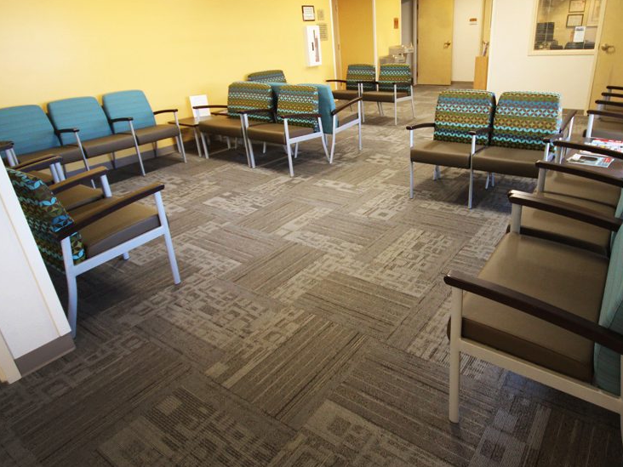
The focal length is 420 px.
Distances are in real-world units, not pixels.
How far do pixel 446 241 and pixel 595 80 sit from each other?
4.81m

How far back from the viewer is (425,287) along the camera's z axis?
7.57 ft

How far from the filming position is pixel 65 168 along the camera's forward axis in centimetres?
453

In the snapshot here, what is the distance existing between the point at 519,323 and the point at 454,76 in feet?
29.9

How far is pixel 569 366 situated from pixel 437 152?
2309 millimetres

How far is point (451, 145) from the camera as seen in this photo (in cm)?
337

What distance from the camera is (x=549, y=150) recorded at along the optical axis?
292 centimetres

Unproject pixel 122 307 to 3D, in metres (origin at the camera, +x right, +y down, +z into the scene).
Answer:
(-1.03, 0.41, 2.43)

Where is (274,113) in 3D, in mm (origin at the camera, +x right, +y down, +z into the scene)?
(-412, -1382, 4868)

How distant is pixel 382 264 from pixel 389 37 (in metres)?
7.20

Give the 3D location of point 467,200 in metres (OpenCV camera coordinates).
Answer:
(1.28, -0.27, 3.33)

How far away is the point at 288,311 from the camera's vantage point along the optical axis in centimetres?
225

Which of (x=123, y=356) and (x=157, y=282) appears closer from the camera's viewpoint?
(x=123, y=356)

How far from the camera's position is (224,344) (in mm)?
2070

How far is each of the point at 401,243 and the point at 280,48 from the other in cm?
483

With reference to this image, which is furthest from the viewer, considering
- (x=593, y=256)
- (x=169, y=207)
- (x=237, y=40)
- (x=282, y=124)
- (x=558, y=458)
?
(x=237, y=40)

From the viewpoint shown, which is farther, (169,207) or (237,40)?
(237,40)

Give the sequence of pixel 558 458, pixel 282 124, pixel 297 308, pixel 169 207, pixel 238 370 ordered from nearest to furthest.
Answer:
pixel 558 458 → pixel 238 370 → pixel 297 308 → pixel 169 207 → pixel 282 124

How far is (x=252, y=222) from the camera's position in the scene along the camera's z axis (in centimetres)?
336

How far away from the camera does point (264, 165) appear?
4.76 meters

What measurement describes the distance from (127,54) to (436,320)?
4.64 m

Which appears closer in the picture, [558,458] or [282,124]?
[558,458]

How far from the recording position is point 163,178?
4.59 metres
